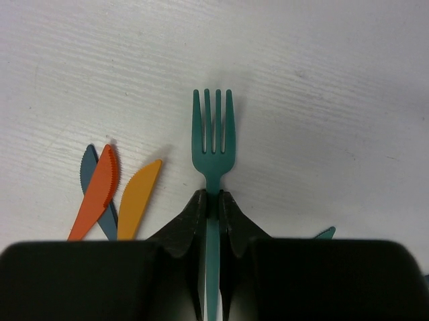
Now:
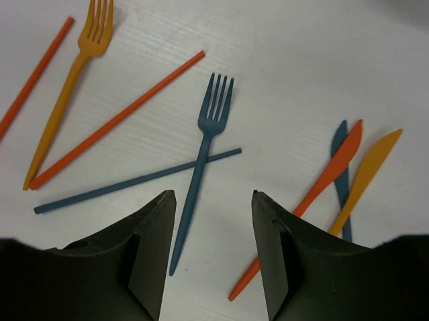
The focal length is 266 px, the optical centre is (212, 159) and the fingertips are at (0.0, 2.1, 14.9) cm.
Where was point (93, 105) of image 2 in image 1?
out of view
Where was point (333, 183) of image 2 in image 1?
[96, 224]
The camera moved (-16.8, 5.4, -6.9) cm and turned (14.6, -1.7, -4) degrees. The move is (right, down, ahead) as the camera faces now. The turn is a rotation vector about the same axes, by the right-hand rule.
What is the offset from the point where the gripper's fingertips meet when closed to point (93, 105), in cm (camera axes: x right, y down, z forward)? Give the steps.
Same point in image 1: out of view, so can't triangulate
Estimated depth ≈ 21.9 cm
Right of the camera = (x − centre x) × depth / focal length = (93 − 212) × 21.9 / 266 = -9.8 cm
Down from the camera = (y − centre y) × depth / focal length = (105 − 159) × 21.9 / 266 = -4.4 cm
Offset = (right, down, depth) − fingertips = (-9.8, -4.4, 21.9) − (0.0, 2.1, 14.9) = (-9.8, -6.5, 7.0) cm
Would the fingertips close on that exact spot? no
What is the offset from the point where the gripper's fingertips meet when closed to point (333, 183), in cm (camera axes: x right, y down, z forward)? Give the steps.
Same point in image 1: (96, 224)
Lens distortion: small
Without the rotation = (96, 224) rotated by (-14.6, 1.7, 4) degrees = (87, 292)
Parallax in x = 87 − 333 = -246 px
Pixels from centre = 87 − 212 = -125 px
Depth = (focal length × move right − pixels from centre × move ahead) / parallax = (266 × (-16.8) − (-125) × (-6.9)) / (-246) = (-4468.8 − 862.5) / (-246) = -5331.3 / (-246) = 21.7 cm
Right of the camera = (x − centre x) × depth / focal length = (333 − 212) × 21.7 / 266 = 9.9 cm
Down from the camera = (y − centre y) × depth / focal length = (183 − 159) × 21.7 / 266 = 2.0 cm
Offset = (right, down, depth) − fingertips = (9.9, 2.0, 21.7) − (0.0, 2.1, 14.9) = (9.9, -0.1, 6.8) cm
Would the fingertips close on that exact spot? no
